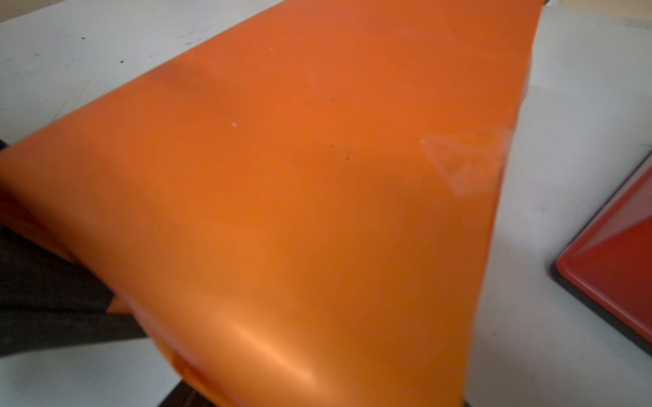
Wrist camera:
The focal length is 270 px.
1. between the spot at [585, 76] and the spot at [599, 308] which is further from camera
spot at [585, 76]
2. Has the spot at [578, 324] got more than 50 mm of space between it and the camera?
yes
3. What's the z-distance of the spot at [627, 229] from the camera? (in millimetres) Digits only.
106
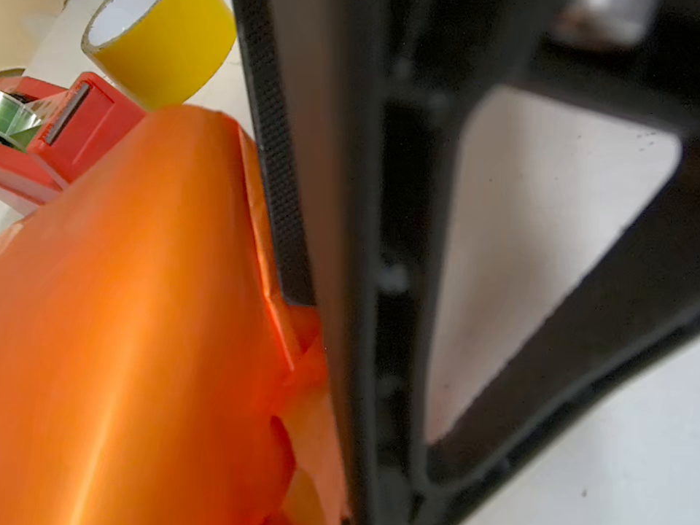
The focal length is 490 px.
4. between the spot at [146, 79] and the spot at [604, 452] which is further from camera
spot at [146, 79]
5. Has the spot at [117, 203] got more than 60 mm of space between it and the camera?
yes
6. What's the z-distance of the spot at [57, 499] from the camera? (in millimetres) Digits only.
78
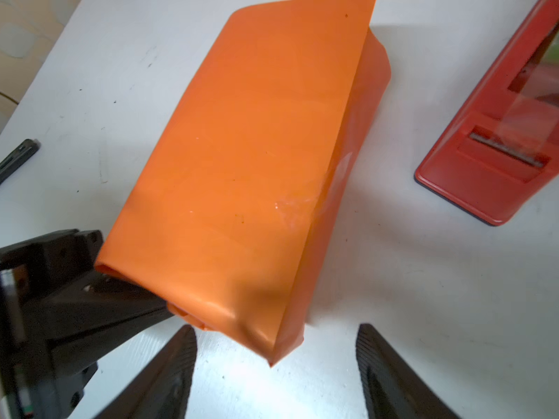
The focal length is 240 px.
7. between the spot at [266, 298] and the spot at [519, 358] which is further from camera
spot at [519, 358]
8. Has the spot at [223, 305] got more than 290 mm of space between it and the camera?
no
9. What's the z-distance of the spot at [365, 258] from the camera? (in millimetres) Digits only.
179
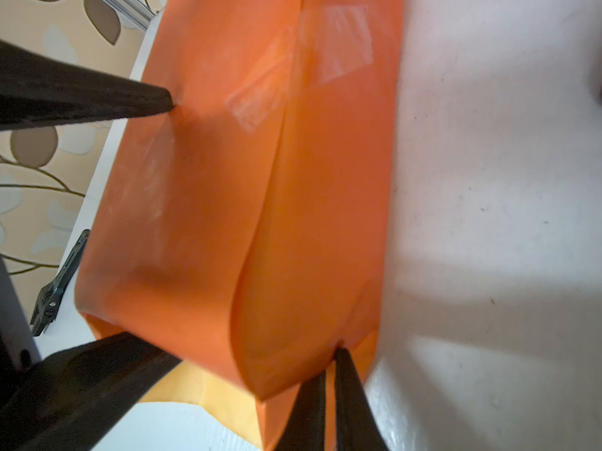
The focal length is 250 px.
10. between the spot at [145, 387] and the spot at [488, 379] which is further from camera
spot at [145, 387]
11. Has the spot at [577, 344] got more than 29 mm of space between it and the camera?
yes
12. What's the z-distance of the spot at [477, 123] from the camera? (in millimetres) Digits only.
98
